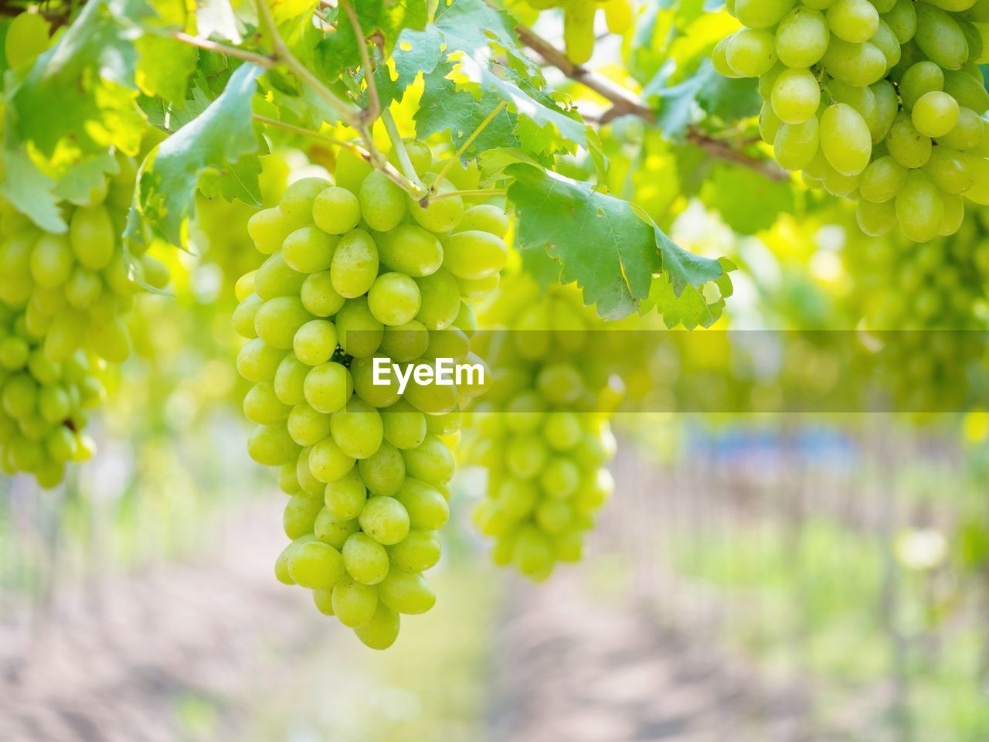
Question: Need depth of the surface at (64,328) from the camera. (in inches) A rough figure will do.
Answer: approximately 29 inches

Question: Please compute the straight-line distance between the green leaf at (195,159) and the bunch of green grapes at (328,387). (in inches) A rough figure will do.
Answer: approximately 4 inches

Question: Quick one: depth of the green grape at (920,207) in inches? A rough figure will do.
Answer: approximately 24 inches

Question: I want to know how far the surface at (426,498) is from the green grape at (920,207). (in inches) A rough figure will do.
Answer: approximately 9 inches

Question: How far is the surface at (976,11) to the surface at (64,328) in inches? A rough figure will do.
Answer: approximately 18 inches

